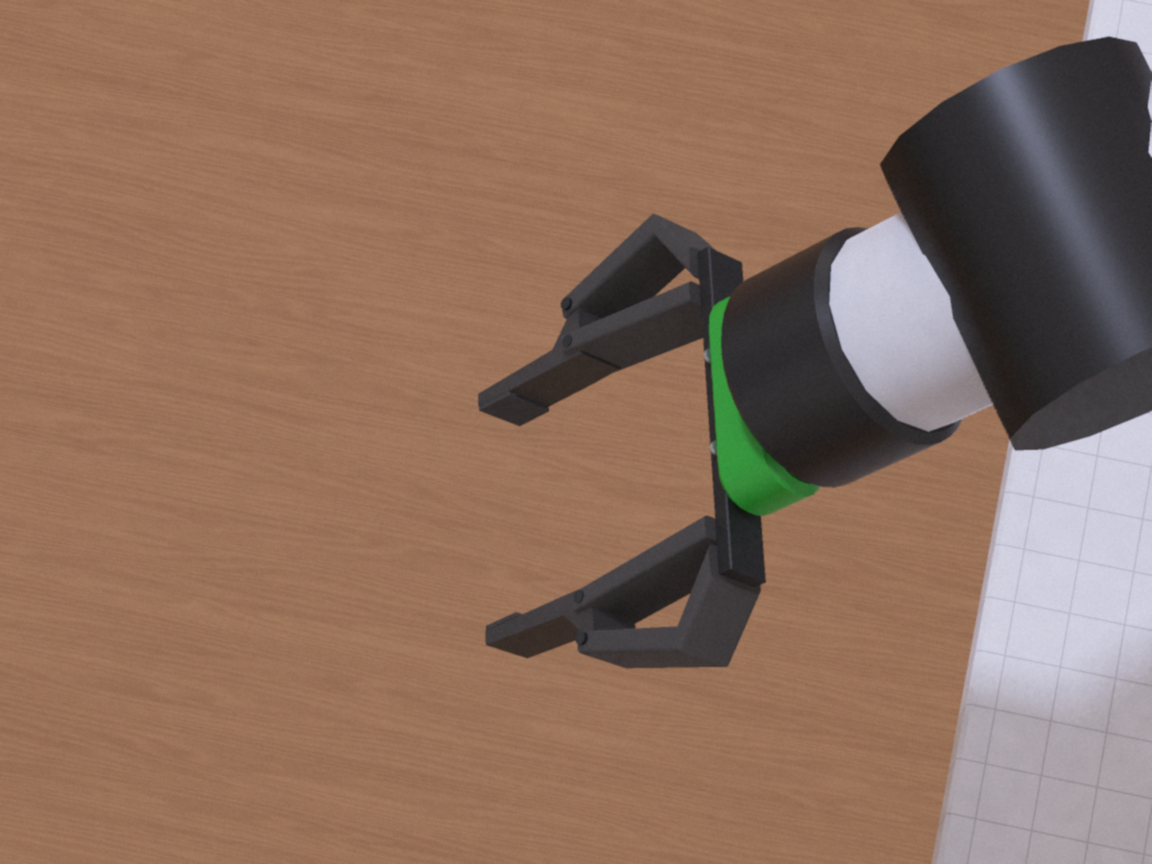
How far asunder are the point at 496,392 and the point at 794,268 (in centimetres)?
16.6

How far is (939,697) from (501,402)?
92.8 centimetres

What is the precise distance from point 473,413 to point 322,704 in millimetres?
215

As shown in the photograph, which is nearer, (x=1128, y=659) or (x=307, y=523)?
(x=1128, y=659)

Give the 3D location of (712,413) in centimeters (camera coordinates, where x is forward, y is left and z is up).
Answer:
(103.1, -4.5, 0.6)

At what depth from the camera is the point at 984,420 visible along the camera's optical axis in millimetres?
2039

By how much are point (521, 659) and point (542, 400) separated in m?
0.89

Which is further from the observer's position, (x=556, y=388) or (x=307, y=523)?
(x=307, y=523)

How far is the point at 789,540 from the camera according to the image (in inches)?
79.42

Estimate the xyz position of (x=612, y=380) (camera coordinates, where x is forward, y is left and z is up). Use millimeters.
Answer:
(2048, -24, 34)

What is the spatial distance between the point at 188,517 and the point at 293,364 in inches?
4.83

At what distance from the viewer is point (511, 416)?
3.690 feet

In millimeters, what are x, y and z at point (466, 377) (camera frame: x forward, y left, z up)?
(2049, 72, 36)

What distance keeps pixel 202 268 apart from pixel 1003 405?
1209mm

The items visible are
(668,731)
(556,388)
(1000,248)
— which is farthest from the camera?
(668,731)

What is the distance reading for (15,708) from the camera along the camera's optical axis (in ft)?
6.53

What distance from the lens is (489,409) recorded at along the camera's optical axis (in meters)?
1.12

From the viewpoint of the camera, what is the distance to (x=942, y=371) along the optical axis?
3.120 ft

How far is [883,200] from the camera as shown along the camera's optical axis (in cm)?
208.2

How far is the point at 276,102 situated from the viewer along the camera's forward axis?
2.10 meters

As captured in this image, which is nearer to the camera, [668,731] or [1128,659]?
[1128,659]

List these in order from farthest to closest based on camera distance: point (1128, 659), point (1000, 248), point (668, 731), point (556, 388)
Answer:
point (668, 731) > point (1128, 659) > point (556, 388) > point (1000, 248)

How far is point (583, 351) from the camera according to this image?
3.572 ft
